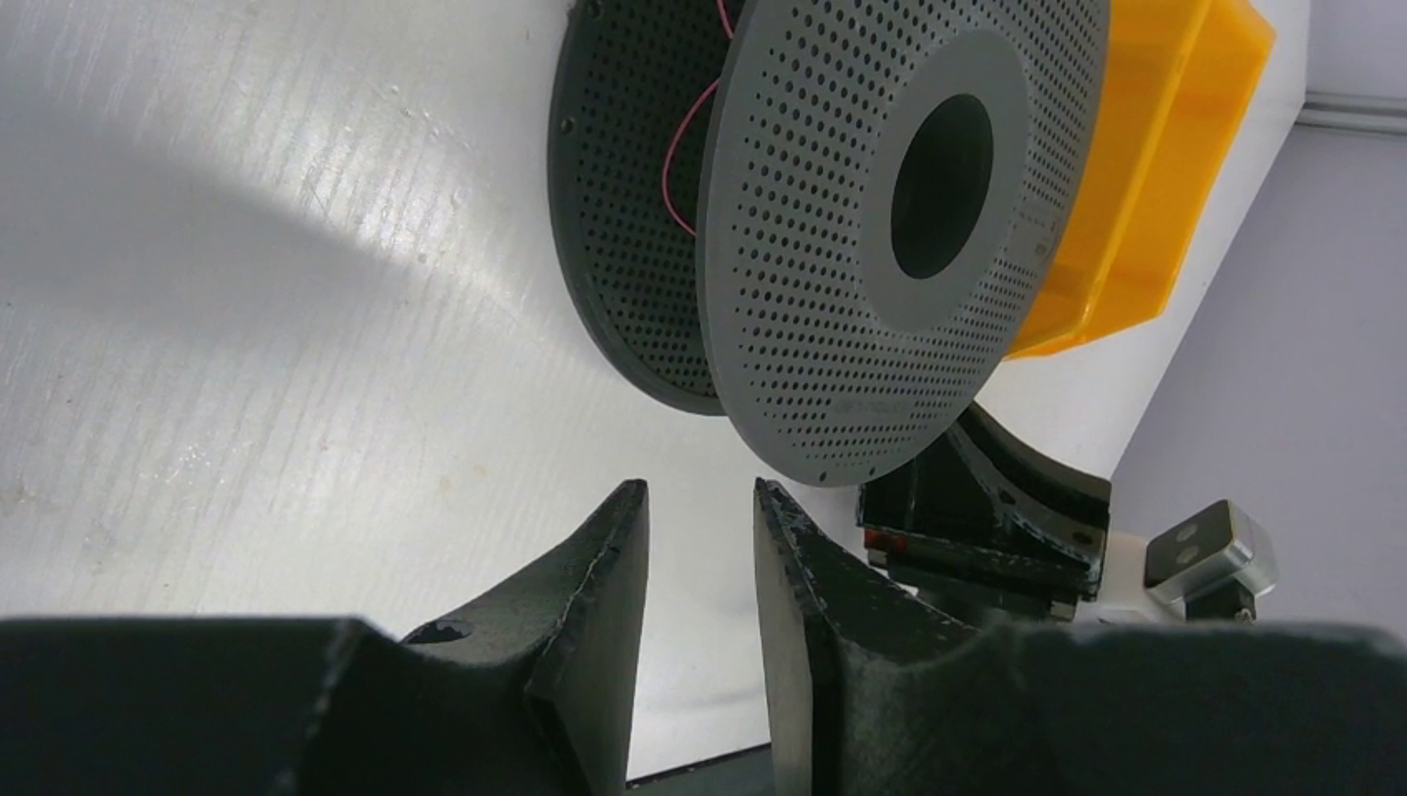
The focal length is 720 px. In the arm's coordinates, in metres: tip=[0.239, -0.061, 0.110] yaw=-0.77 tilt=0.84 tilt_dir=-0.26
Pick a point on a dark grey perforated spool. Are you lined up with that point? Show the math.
Dark grey perforated spool: at (856, 332)
Where the gripper would land if lowered straight down: (481, 356)
Error right in the image ~ 0.084 m
Error up in the image ~ 0.004 m
Image right, in the arm's axes = (cos(yaw), sin(yaw)) = (cos(-0.77), sin(-0.77)) = (0.718, -0.696)
Image up, in the arm's axes = (-sin(yaw), cos(yaw)) = (0.696, 0.718)
Move = error right * image right + error up * image up = 0.084 * (0.718, -0.696) + 0.004 * (0.696, 0.718) = (0.063, -0.056) m
Target = tip + move = (0.239, -0.061) + (0.063, -0.056) = (0.302, -0.117) m
Length of the move = sqrt(0.063**2 + (-0.056)**2) = 0.084 m
Lined up (within 0.02 m)? 0.084 >= 0.02, so no
